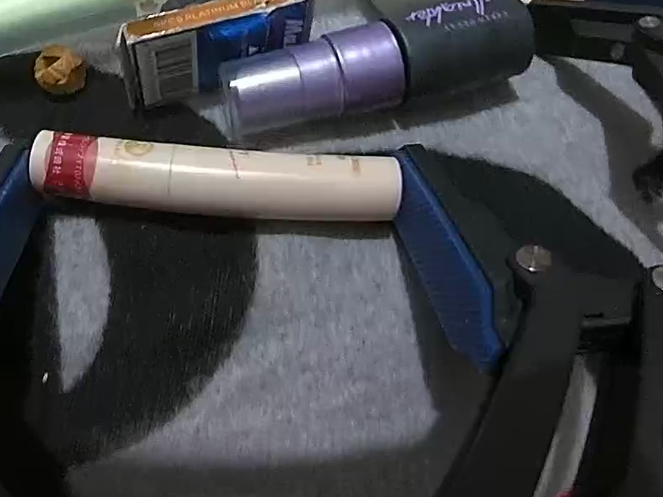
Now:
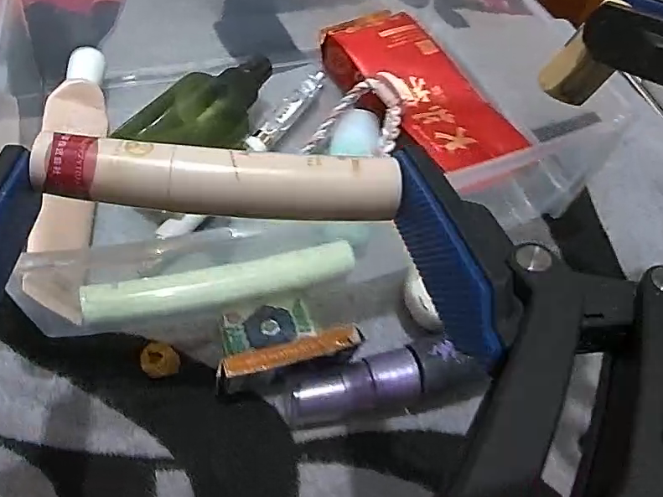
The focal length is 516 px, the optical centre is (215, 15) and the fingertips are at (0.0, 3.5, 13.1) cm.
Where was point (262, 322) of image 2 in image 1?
[182, 2]
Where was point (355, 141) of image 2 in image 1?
out of view
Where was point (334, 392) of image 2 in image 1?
[286, 81]
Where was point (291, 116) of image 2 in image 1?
out of view
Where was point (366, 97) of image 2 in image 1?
out of view
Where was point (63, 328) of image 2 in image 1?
out of view
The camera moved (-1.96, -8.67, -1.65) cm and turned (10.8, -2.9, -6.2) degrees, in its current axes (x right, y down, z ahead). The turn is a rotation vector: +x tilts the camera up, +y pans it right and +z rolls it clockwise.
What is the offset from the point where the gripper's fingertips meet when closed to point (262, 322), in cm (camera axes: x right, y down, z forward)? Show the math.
In image 1: (182, 2)
Lens distortion: too large to triangulate
Depth by eye ≈ 16.3 cm
Right of the camera ≈ 1.7 cm
Down from the camera ≈ 11.2 cm
Offset = (right, down, depth) - fingertips = (1.7, 11.2, 16.3) - (0.0, 3.5, 13.1) = (1.7, 7.7, 3.2) cm
If I closed now, would that point be between the fingertips? no
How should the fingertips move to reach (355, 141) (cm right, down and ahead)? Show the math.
In image 1: out of view, so can't triangulate
Depth by eye ≈ 23.3 cm
Right of the camera ≈ 6.6 cm
Down from the camera ≈ 6.0 cm
Offset = (right, down, depth) - fingertips = (6.6, 6.0, 23.3) - (0.0, 3.5, 13.1) = (6.6, 2.5, 10.2) cm
If I closed now, would that point be between the fingertips? no
